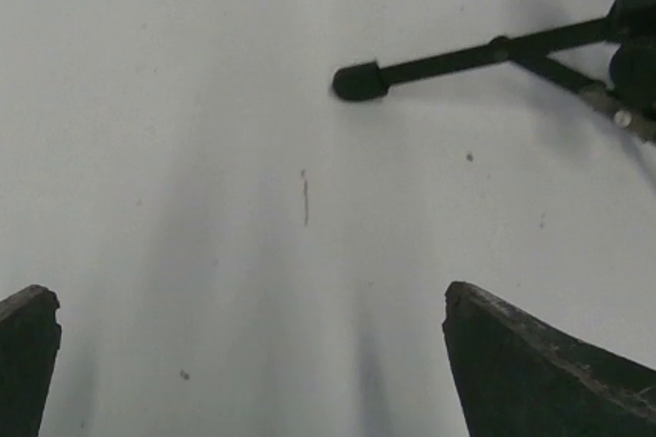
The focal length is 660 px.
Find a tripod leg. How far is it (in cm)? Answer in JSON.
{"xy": [366, 80], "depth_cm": 27.3}
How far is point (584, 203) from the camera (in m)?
0.249
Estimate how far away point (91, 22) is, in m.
0.322
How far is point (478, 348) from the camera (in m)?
0.128
